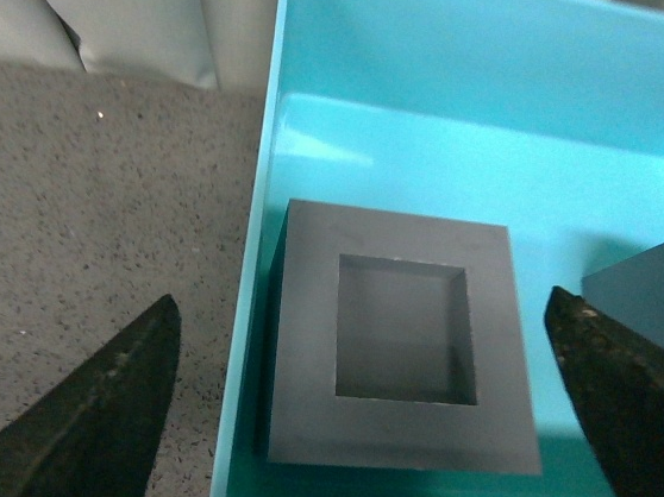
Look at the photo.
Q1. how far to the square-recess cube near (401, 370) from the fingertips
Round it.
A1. 3 inches

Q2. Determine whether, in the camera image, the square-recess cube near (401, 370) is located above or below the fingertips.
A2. below

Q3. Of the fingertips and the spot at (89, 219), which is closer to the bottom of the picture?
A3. the fingertips

